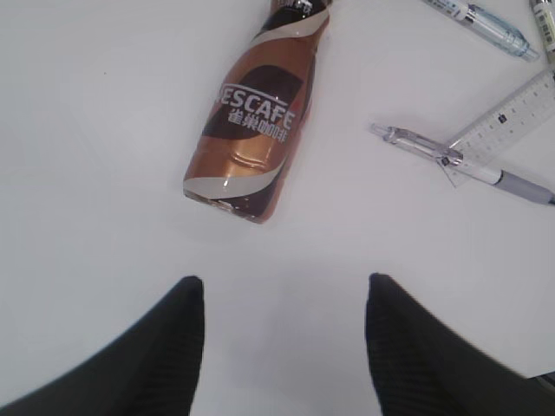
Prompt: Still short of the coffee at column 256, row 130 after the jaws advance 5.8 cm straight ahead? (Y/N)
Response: Y

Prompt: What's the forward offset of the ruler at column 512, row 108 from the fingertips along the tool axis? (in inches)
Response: ~7.8 in

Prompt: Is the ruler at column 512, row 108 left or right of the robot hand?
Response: right

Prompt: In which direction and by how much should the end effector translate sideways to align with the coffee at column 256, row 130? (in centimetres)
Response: 1.5 cm to the left

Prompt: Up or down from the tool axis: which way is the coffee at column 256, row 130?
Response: up

